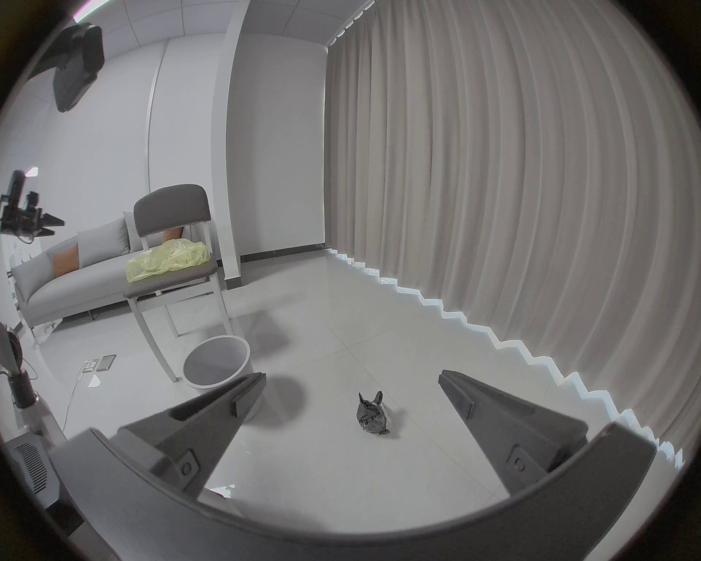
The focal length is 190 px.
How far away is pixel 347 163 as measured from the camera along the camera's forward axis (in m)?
1.76

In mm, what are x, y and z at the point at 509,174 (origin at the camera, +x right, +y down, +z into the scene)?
(751, -506, 650)

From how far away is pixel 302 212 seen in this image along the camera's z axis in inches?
88.90

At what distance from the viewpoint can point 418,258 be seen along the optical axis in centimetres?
131.0

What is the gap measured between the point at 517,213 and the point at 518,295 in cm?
39.0

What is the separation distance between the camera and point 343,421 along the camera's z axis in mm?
543

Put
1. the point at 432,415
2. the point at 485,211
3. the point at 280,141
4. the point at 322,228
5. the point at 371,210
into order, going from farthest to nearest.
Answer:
1. the point at 322,228
2. the point at 280,141
3. the point at 371,210
4. the point at 485,211
5. the point at 432,415

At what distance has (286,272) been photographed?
70.76 inches

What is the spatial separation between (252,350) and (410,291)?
115.1 cm

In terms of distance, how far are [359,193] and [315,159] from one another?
3.178ft

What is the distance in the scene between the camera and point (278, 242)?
2.22 metres

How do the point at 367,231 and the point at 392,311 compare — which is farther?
the point at 367,231

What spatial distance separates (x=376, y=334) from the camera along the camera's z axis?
38.41 inches

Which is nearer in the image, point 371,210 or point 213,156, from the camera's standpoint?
point 213,156

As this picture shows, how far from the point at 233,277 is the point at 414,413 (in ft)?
5.14

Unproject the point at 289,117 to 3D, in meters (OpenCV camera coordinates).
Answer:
(-0.723, -1.941, 1.750)

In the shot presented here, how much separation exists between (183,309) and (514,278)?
210.4cm

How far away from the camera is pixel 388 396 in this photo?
63.5 centimetres

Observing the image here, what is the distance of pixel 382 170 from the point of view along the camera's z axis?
1424 mm

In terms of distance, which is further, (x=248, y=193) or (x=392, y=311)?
(x=248, y=193)

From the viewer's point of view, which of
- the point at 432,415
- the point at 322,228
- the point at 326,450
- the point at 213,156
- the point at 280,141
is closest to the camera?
the point at 326,450

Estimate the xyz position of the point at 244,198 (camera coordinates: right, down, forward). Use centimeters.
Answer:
(-118.1, -92.4, 184.4)

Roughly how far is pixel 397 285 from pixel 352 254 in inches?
27.95
